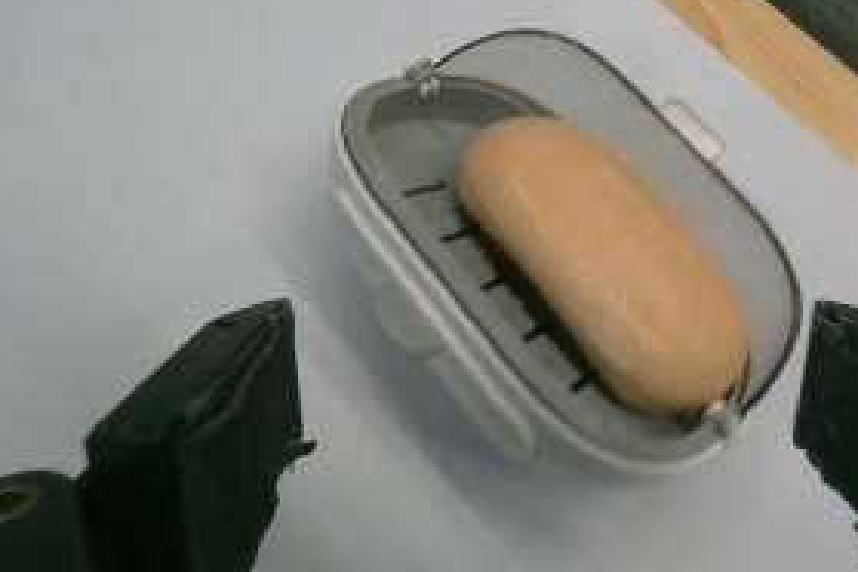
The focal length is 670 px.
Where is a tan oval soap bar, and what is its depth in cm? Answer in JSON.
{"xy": [625, 272], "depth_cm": 15.4}
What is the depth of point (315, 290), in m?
0.207
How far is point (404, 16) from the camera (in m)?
0.251
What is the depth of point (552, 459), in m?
0.156
